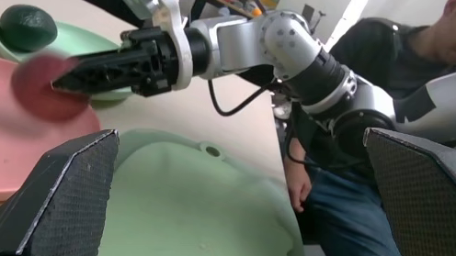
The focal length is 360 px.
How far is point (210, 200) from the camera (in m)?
0.339
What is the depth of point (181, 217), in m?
0.301
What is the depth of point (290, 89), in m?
0.381
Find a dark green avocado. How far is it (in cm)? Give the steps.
Position in the image: (27, 29)
Opposite edges: (26, 5), (26, 51)
Apparent span = 51 - 5 = 46 px
Physical span ≈ 5.6 cm
Distance from the camera = focal length × physical span / apparent span = 360 × 5.6 / 46 = 43.8 cm
